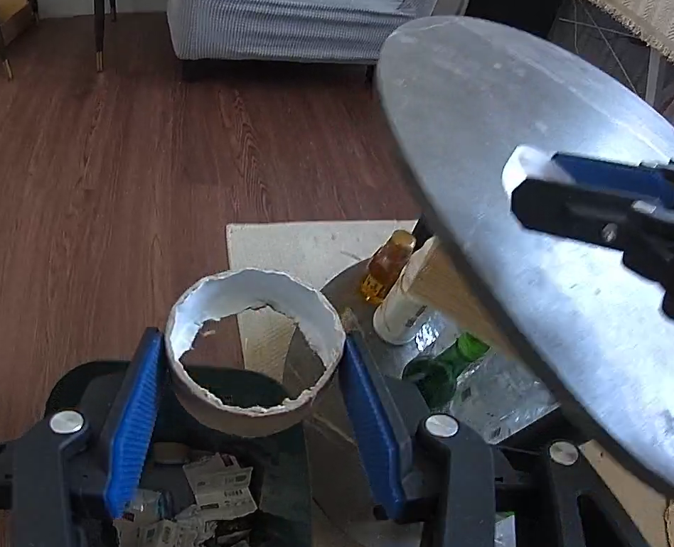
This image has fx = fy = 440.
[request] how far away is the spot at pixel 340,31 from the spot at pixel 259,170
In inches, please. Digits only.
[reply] 17.2
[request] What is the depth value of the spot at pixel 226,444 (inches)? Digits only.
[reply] 21.4
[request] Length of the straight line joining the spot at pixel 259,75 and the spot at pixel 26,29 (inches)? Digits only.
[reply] 36.7
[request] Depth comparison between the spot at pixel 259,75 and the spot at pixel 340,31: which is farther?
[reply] spot at pixel 259,75
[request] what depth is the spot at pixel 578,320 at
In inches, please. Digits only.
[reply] 6.7
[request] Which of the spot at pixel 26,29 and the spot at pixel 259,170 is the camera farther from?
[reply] spot at pixel 26,29
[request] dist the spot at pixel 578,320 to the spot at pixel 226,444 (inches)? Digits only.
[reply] 19.4
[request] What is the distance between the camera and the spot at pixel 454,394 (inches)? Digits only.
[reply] 17.2
